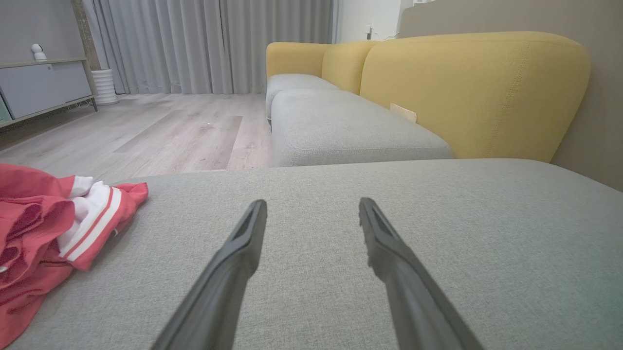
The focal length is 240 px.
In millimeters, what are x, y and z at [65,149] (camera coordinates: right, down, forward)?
(-1598, -234, 1466)

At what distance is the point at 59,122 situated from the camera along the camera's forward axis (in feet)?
6.491

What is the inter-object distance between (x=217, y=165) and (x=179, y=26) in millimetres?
2888

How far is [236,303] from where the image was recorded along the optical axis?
0.231 ft

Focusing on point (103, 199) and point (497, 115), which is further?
point (497, 115)

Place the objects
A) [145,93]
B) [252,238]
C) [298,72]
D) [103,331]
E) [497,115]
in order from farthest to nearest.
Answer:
[145,93], [298,72], [497,115], [103,331], [252,238]

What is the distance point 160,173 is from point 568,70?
1.639 meters

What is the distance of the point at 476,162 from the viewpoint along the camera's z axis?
0.528m

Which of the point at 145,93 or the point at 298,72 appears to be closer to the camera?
the point at 298,72

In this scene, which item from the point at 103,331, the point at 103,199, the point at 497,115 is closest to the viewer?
the point at 103,331

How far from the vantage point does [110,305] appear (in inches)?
8.13

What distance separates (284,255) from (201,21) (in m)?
3.843

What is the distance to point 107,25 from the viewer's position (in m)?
2.858

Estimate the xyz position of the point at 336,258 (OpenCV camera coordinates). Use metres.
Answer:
(0.027, 0.080, 0.258)

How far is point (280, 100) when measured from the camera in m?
1.333

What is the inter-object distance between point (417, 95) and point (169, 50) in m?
3.513

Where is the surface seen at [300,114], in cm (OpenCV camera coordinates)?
(-4.3, -28.1, 93.8)

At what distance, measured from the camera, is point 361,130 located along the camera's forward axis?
774mm

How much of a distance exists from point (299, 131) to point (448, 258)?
1.984ft

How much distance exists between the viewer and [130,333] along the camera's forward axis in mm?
187

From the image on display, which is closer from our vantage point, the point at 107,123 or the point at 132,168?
the point at 132,168

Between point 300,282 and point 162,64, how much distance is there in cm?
402.7

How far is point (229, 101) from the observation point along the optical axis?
2.976 metres
